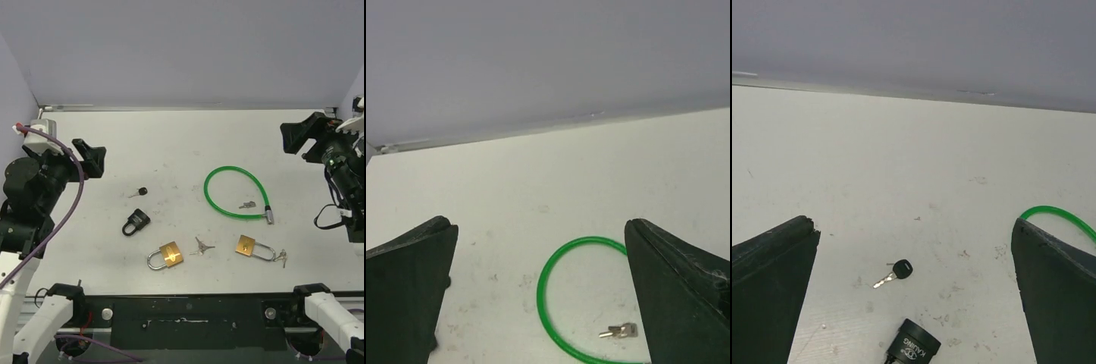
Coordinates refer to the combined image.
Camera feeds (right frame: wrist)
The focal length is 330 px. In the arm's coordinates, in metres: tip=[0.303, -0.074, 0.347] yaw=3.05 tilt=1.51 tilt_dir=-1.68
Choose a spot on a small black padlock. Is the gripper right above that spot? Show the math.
Small black padlock: at (913, 347)
Where the gripper would land: (842, 347)
Gap right in the image ≈ 0.085 m
Gap up in the image ≈ 0.000 m
Image right, in the arm's axes = (cos(yaw), sin(yaw)) = (cos(3.05), sin(3.05)) = (-0.996, 0.091)
Image up, in the arm's axes = (-sin(yaw), cos(yaw)) = (-0.091, -0.996)
Move = gap right × image right + gap up × image up = 0.085 × (-0.996, 0.091) + 0.000 × (-0.091, -0.996) = (-0.085, 0.008) m
New position = tip + move = (0.303, -0.074) + (-0.085, 0.008) = (0.218, -0.066) m
Length of the move = √((-0.085)² + 0.008²) = 0.085 m
Lined up (within 0.02 m)? 0.085 ≥ 0.02, so no
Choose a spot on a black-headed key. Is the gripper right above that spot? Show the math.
Black-headed key: at (895, 273)
Where the gripper would land: (842, 347)
Gap right in the image ≈ 0.062 m
Gap up in the image ≈ 0.102 m
Image right, in the arm's axes = (cos(yaw), sin(yaw)) = (cos(3.05), sin(3.05)) = (-0.996, 0.091)
Image up, in the arm's axes = (-sin(yaw), cos(yaw)) = (-0.091, -0.996)
Move = gap right × image right + gap up × image up = 0.062 × (-0.996, 0.091) + 0.102 × (-0.091, -0.996) = (-0.071, -0.096) m
New position = tip + move = (0.303, -0.074) + (-0.071, -0.096) = (0.232, -0.170) m
Length of the move = √((-0.071)² + (-0.096)²) = 0.119 m
Lined up (within 0.02 m)? 0.119 ≥ 0.02, so no
